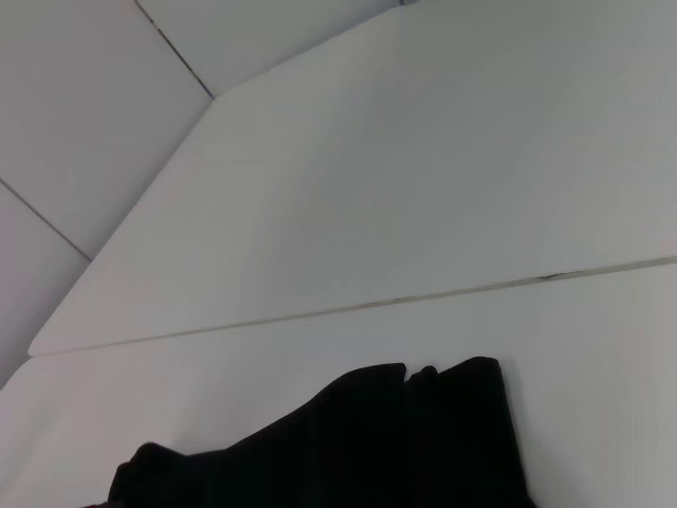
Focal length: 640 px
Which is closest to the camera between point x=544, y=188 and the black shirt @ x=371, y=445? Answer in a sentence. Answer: The black shirt @ x=371, y=445 is nearer.
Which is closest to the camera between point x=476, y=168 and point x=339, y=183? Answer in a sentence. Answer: Point x=476, y=168 is nearer.
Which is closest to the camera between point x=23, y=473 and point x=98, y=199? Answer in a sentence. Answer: Point x=23, y=473 is nearer.
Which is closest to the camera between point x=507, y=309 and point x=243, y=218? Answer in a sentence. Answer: Point x=507, y=309 is nearer.
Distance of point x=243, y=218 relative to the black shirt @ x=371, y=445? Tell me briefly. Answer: Around 41.1cm, point to point.
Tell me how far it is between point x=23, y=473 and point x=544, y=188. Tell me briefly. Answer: Roughly 52.3cm in a straight line.
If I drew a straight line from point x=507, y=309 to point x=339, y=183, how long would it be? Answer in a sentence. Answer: I'd say 29.6cm.
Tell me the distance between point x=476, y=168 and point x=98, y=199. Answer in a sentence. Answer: It's about 64.5cm.
